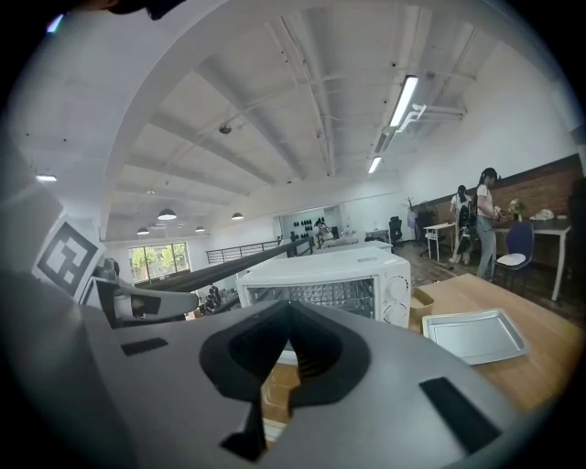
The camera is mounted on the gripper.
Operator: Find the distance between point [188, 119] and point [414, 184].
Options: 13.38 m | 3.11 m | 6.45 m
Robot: 6.45 m
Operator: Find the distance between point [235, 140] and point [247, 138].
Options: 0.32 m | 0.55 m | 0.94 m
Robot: 0.32 m
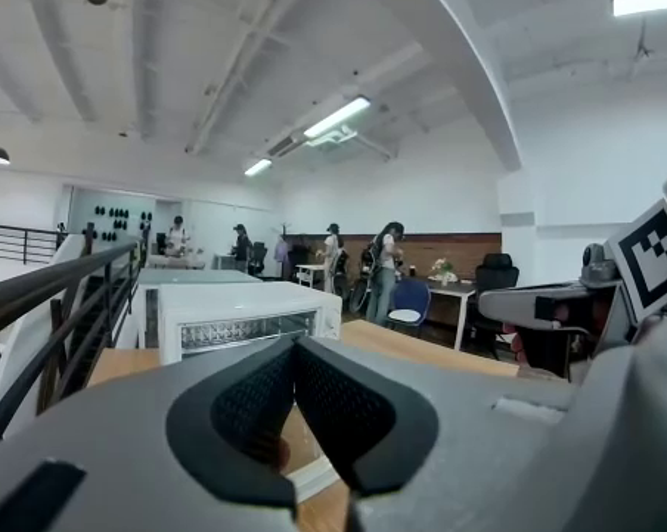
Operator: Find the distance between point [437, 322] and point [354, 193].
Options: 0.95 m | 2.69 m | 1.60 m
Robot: 2.69 m
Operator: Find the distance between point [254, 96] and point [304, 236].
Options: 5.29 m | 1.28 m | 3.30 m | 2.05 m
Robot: 3.30 m
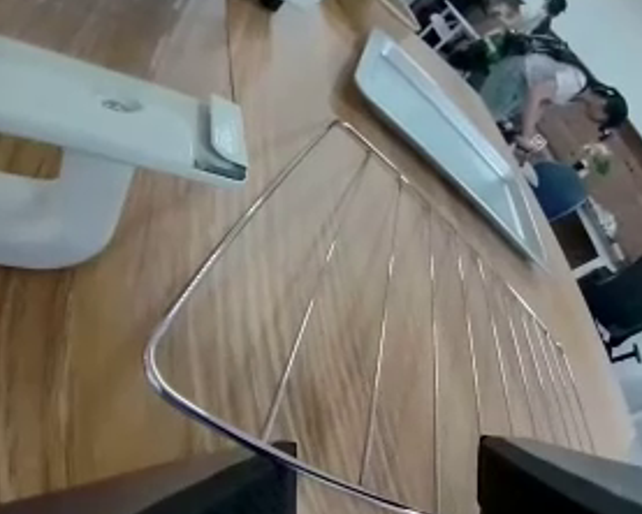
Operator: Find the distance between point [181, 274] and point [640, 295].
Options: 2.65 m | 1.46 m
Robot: 2.65 m
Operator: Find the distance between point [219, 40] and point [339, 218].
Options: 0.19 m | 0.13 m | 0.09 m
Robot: 0.13 m
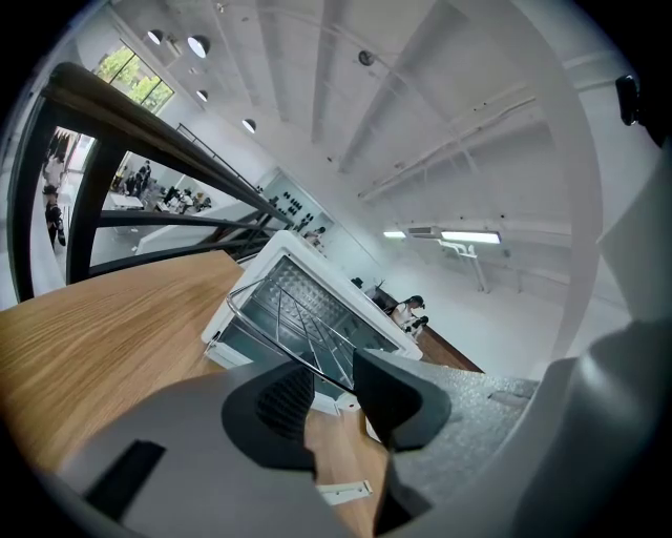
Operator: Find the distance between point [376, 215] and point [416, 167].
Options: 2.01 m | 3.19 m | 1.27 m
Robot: 3.19 m
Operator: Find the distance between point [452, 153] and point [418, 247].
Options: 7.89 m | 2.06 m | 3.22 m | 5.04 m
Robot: 3.22 m
